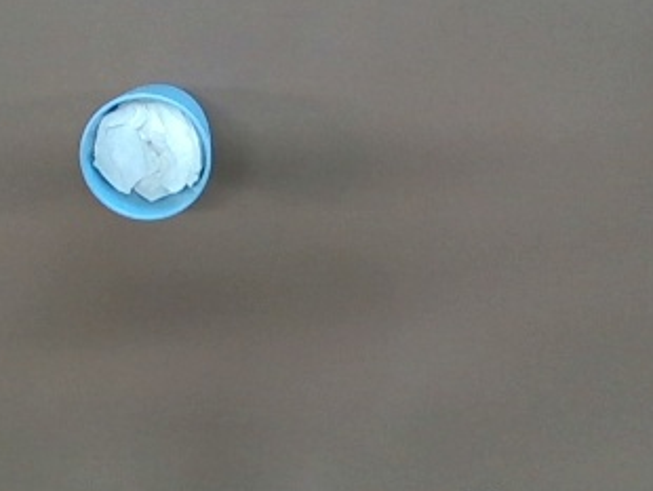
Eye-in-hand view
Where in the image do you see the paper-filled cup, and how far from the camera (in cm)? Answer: (150, 154), 51 centimeters
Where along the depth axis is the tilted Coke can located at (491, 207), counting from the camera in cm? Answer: Not in this picture
